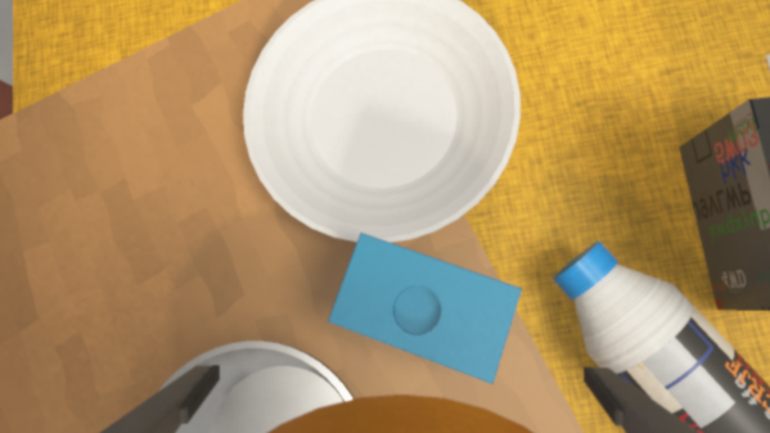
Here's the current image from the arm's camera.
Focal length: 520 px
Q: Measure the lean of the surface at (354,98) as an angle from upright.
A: ~90 deg.
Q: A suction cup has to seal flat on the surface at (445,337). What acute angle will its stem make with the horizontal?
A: ~90 deg.
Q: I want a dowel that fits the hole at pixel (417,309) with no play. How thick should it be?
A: ~2.1 centimetres.
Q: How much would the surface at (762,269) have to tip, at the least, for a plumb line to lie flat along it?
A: ~0 deg.
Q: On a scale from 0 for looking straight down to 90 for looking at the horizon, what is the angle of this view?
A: ~12 deg.
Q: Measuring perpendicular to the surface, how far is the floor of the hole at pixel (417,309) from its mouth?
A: ~0.4 centimetres.
